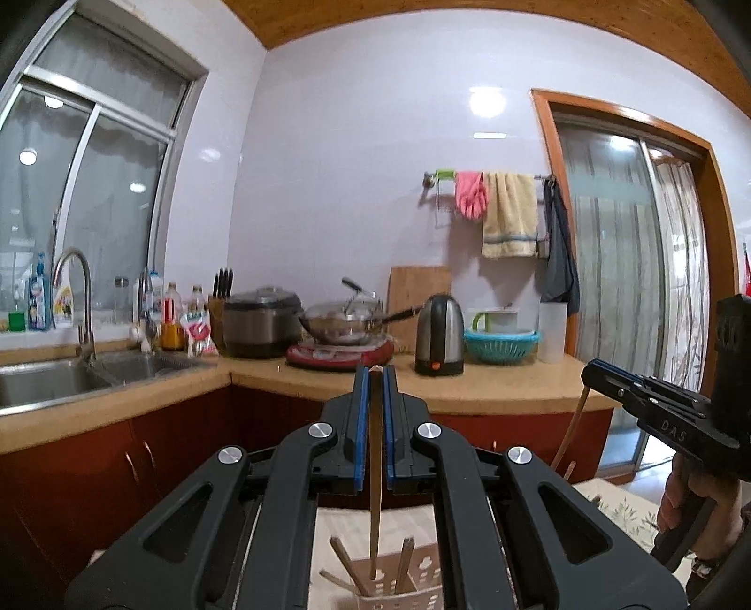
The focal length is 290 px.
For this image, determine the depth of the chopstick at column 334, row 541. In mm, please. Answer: About 145mm.
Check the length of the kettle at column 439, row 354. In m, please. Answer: About 0.224m.
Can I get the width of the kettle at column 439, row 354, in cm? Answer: About 13.3cm.
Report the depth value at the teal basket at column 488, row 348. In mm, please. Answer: About 877mm.
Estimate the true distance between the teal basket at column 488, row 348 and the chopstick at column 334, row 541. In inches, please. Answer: About 32.6in.
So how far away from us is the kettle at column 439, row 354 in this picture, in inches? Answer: About 30.3in.
